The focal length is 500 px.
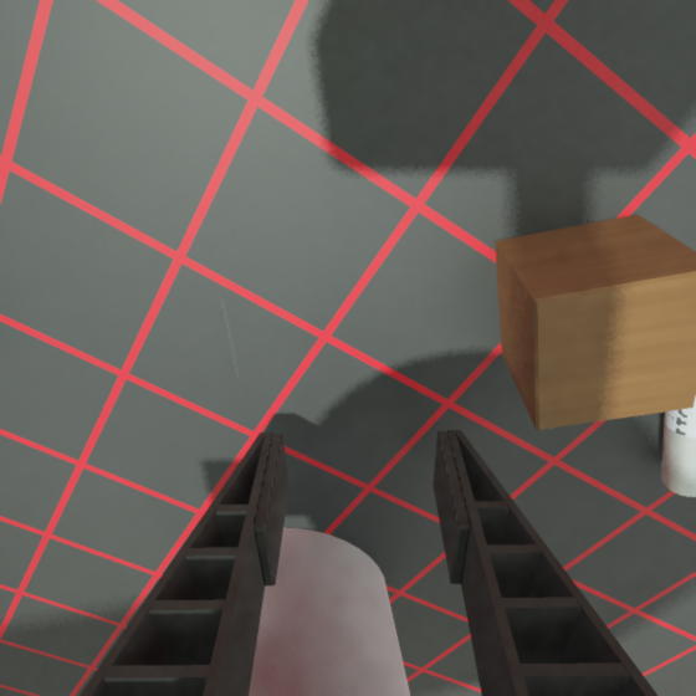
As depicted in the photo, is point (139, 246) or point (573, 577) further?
point (573, 577)

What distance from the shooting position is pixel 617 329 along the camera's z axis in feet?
0.258

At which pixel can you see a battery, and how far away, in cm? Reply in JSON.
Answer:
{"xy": [680, 451], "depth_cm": 11.5}

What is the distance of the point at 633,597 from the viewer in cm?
15.9

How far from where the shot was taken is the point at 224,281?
10.4cm

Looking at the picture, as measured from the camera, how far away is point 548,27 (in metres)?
0.080

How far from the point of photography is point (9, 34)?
82 millimetres

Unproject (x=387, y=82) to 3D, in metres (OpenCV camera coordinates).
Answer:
(0.007, -0.045, 0.085)

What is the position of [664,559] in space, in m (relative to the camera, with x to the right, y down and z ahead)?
(0.094, 0.063, 0.149)

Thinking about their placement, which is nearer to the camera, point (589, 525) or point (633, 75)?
point (633, 75)

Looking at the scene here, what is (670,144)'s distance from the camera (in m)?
0.089

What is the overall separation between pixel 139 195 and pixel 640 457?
0.432 ft

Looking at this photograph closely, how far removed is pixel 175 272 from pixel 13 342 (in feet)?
0.143

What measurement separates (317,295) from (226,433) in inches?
1.79

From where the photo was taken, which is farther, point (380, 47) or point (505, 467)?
point (505, 467)

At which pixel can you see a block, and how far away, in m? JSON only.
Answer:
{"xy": [598, 321], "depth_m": 0.078}

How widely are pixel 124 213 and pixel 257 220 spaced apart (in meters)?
0.026

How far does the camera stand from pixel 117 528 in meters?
0.147

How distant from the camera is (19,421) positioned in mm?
126
